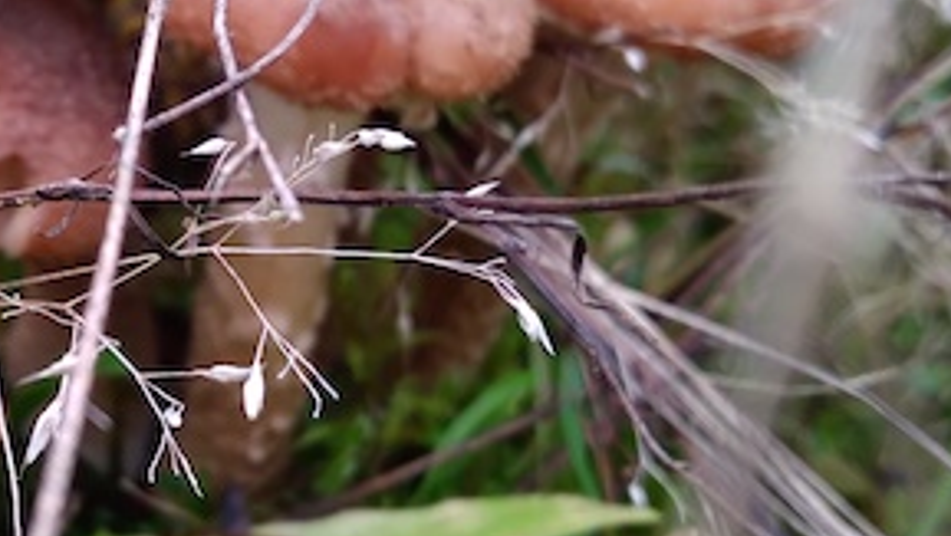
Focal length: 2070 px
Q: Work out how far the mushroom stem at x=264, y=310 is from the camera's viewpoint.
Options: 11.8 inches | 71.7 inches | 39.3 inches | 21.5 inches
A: 11.8 inches
